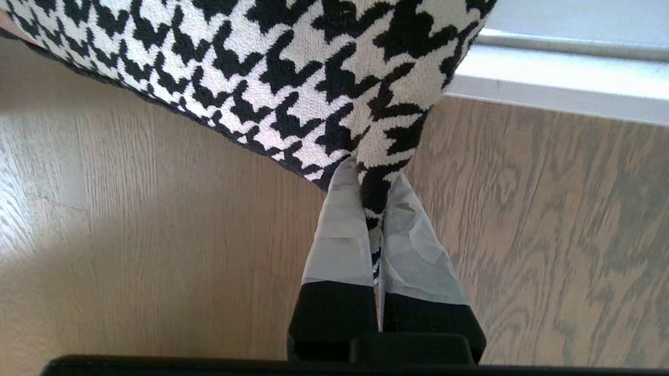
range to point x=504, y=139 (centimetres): 26.3
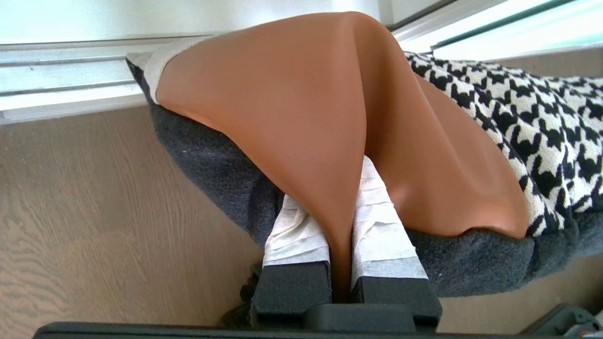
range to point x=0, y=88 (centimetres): 44.3
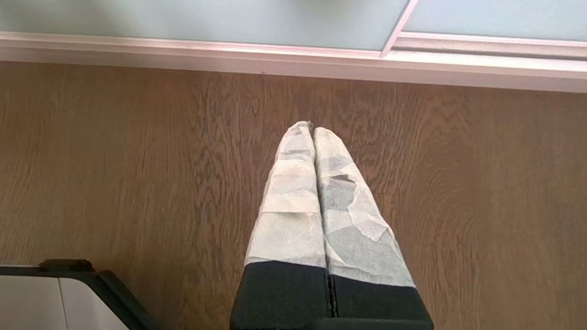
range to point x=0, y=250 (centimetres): 63.6
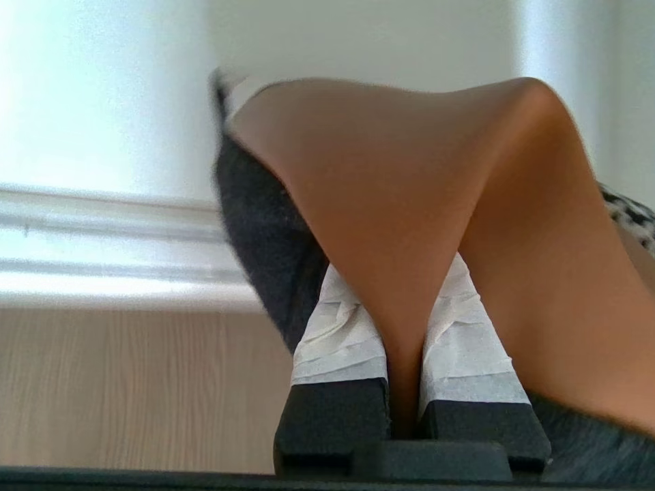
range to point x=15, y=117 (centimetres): 42.2
